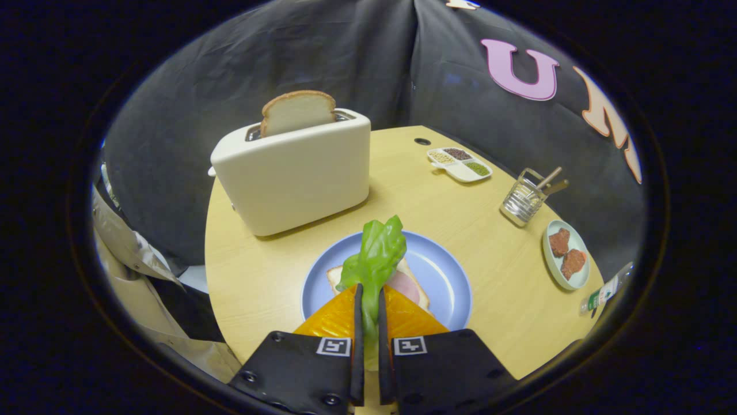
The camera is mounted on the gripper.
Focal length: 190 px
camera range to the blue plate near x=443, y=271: 23.8 cm
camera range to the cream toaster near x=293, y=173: 21.6 cm
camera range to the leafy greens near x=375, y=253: 15.1 cm
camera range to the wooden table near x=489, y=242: 29.9 cm
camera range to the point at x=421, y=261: 25.2 cm
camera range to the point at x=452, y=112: 59.0 cm
